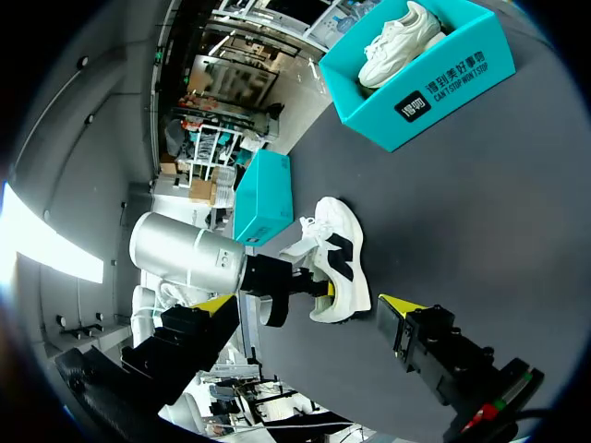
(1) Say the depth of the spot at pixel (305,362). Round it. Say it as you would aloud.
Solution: fifty-four centimetres
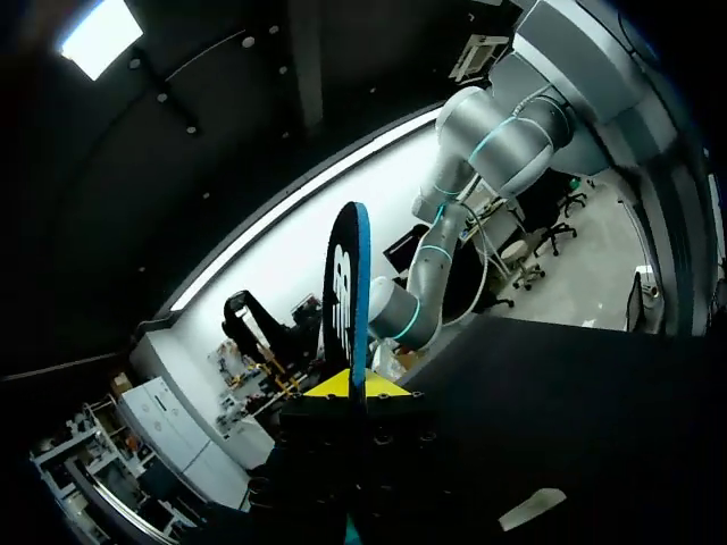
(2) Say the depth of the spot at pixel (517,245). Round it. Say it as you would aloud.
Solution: two hundred ten centimetres
